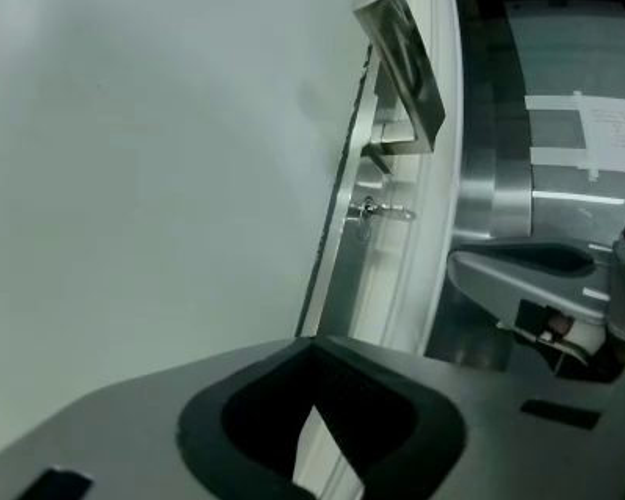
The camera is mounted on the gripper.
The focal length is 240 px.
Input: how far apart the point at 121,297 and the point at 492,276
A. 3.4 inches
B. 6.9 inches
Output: B. 6.9 inches
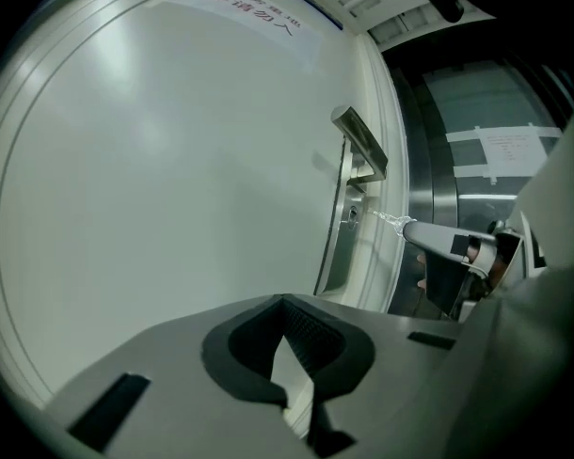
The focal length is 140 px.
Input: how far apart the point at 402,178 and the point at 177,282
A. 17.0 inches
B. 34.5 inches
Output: A. 17.0 inches
